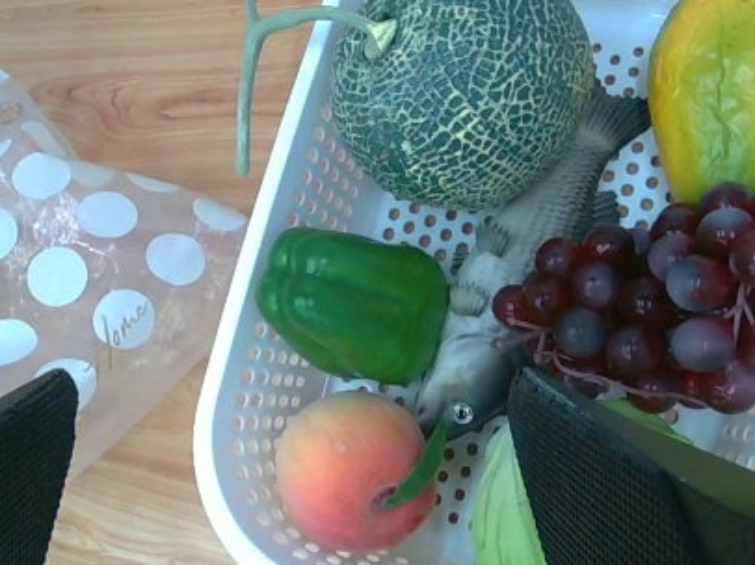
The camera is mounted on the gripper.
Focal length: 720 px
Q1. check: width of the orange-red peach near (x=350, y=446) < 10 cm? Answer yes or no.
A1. yes

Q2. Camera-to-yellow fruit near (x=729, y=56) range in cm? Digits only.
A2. 30.6

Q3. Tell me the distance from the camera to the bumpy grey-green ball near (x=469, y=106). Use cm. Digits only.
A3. 29.1

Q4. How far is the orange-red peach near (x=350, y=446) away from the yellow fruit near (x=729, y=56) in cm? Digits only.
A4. 23.4

